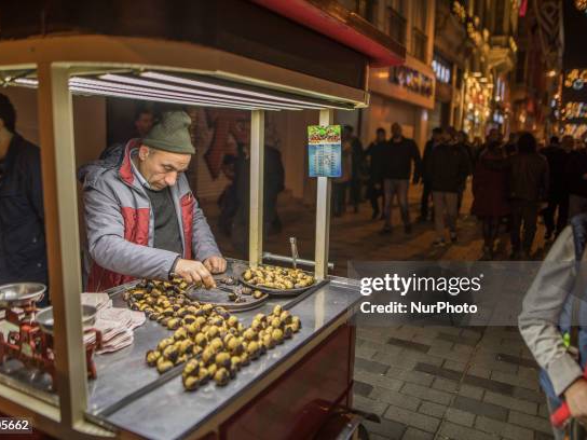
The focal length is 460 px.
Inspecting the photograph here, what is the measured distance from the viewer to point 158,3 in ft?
3.93

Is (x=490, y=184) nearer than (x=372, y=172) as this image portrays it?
Yes

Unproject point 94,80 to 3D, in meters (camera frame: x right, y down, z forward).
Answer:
(-0.75, -0.53, 1.72)

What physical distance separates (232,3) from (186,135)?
1.29 m

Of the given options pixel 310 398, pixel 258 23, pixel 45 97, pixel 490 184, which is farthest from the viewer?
pixel 490 184

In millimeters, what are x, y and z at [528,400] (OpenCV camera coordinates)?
(1913, 1474, 3771)

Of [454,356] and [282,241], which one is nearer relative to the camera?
[454,356]

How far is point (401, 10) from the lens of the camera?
56.3ft

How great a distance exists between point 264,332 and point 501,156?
7037 millimetres

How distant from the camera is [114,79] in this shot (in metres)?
1.67

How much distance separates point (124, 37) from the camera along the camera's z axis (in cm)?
117

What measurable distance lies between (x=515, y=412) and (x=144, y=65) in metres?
3.73

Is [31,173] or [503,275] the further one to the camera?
[503,275]

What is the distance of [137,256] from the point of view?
7.90ft

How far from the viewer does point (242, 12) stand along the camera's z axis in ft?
4.80

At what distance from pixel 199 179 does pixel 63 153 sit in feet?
31.5

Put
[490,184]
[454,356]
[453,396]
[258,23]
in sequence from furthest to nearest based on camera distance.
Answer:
[490,184] > [454,356] > [453,396] > [258,23]

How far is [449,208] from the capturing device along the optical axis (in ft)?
29.2

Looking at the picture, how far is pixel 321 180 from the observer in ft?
9.27

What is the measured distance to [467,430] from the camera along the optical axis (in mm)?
3361

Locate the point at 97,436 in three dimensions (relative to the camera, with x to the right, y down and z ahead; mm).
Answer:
(-596, 658, 1391)

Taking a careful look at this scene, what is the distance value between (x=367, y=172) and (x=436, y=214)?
3975 millimetres

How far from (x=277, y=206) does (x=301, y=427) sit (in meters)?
10.3
